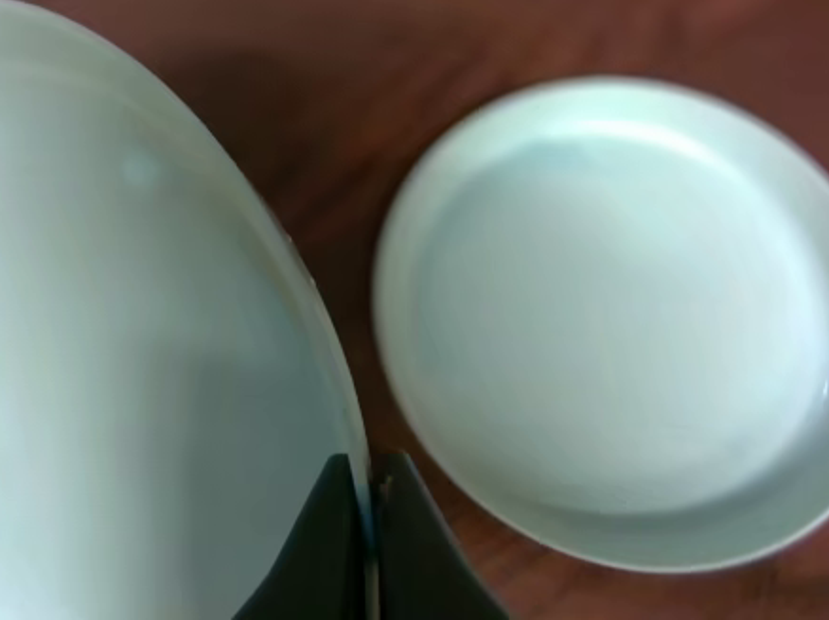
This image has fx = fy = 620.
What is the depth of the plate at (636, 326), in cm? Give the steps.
Physical size ≈ 18.8 cm
Opposite edges: (637, 80), (637, 569)
Apparent size = 569 − 80 = 489 px
Distance = focal length × physical size ÷ apparent size = 620 × 18.8 ÷ 489 = 23.8 cm
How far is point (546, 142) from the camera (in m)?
0.264
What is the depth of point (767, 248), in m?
0.248
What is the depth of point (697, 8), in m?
0.291
